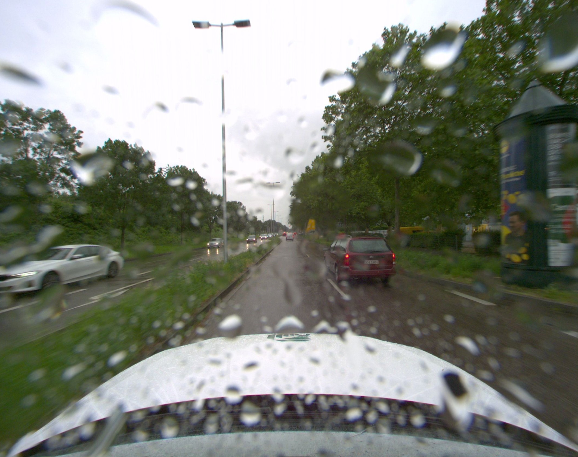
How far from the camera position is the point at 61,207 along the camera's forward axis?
29609mm

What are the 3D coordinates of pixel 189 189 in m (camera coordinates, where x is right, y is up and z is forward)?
(-14.48, 5.54, 38.00)

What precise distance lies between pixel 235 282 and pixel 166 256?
2352cm

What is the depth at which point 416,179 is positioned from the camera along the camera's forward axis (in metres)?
17.8

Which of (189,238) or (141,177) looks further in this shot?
(189,238)

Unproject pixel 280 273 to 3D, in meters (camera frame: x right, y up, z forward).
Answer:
(-0.34, -1.73, 10.24)

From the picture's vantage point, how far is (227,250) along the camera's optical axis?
10905 mm

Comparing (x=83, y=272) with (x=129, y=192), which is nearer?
(x=83, y=272)

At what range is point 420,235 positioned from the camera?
2776cm

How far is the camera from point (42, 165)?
1450cm

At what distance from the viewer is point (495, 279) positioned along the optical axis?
7591 millimetres

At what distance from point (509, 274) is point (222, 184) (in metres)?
9.87

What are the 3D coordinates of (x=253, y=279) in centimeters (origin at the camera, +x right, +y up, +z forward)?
(-121, -170, 881)

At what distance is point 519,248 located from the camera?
694cm

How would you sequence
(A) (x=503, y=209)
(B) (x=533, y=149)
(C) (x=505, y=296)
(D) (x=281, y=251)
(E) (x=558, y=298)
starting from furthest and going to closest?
(D) (x=281, y=251), (A) (x=503, y=209), (B) (x=533, y=149), (C) (x=505, y=296), (E) (x=558, y=298)

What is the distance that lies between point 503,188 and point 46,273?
13664 millimetres

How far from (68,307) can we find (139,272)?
3.29 metres

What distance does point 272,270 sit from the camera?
11322 mm

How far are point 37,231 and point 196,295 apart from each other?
28724 millimetres

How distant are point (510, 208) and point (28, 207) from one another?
2198 cm

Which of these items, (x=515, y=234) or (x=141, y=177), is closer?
(x=515, y=234)

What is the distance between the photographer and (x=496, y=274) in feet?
27.7

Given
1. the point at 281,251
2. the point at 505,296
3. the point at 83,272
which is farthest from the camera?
the point at 281,251
